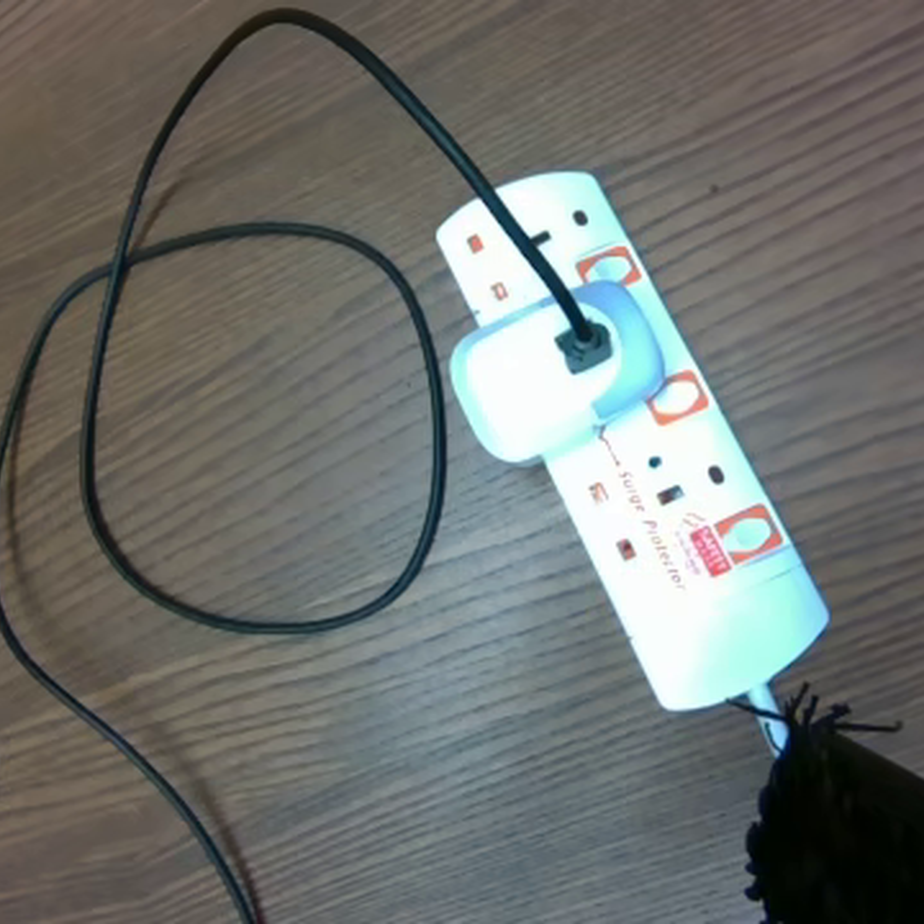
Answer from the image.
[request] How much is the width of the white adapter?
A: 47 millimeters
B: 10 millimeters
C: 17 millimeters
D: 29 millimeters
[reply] A
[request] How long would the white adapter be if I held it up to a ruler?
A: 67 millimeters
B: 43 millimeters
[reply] A
